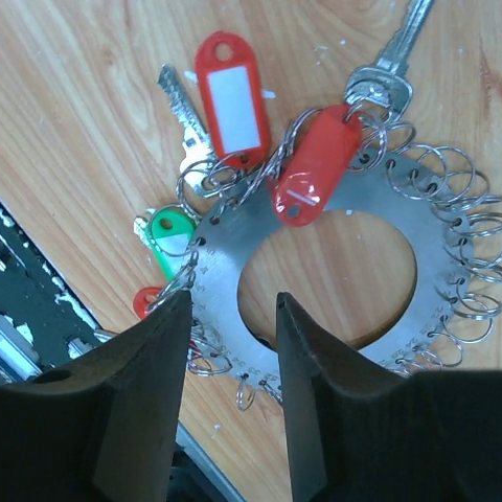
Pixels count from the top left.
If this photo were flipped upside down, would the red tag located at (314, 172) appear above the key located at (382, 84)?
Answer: Yes
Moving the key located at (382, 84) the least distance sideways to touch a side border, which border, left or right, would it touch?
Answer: Right
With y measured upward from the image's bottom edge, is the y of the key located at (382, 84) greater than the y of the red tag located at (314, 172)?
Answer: Yes
